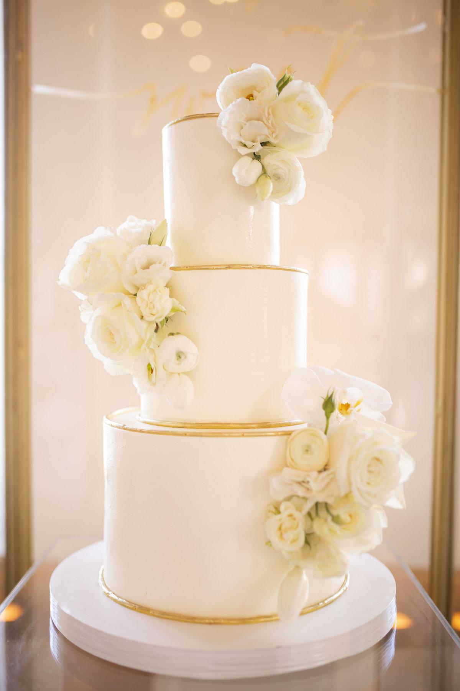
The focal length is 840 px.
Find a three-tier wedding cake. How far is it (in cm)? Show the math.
Pixel: (230, 380)
Opposite edges: (225, 77), (242, 620)
Apparent size = √((242 - 225)² + (620 - 77)²) = 543 px
Physical size ≈ 55.0 cm
Distance from the camera = focal length × physical size / apparent size = 840 × 55.0 / 543 = 85.1 cm
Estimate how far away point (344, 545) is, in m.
0.805
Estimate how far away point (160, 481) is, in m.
0.854
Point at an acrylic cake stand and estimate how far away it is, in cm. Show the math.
Pixel: (220, 641)
Opposite edges: (55, 625), (386, 630)
Apparent size = √((386 - 55)² + (630 - 625)²) = 331 px
Physical size ≈ 32.5 cm
Distance from the camera = focal length × physical size / apparent size = 840 × 32.5 / 331 = 82.5 cm
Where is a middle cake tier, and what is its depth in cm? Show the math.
Pixel: (237, 343)
Opposite edges: (209, 425), (263, 266)
Apparent size = √((263 - 209)² + (425 - 266)²) = 168 px
Physical size ≈ 17.5 cm
Distance from the camera = focal length × physical size / apparent size = 840 × 17.5 / 168 = 87.5 cm
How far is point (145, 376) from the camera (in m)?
0.852
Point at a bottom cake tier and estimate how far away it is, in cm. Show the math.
Pixel: (194, 521)
Opposite edges: (116, 413), (263, 616)
Apparent size = √((263 - 116)² + (616 - 413)²) = 251 px
Physical size ≈ 25.2 cm
Distance from the camera = focal length × physical size / apparent size = 840 × 25.2 / 251 = 84.3 cm
